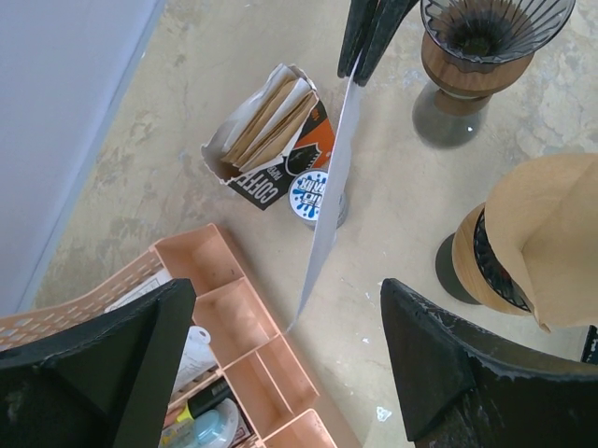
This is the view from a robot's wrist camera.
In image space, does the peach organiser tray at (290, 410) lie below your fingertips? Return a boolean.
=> True.
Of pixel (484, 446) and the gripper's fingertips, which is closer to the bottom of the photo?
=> Pixel (484, 446) is nearer the bottom of the photo than the gripper's fingertips.
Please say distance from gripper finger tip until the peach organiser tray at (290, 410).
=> 29.0 centimeters from the fingertips.
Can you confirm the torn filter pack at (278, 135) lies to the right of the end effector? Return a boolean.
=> False
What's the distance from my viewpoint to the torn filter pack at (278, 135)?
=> 38.5 centimeters from the camera.
